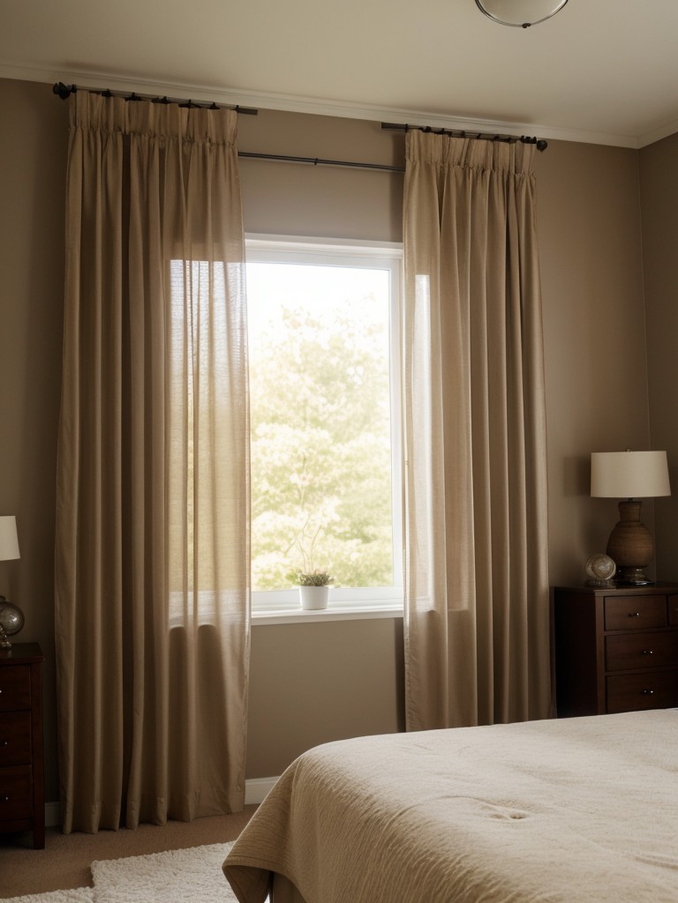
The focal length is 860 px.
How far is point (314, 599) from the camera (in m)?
3.893
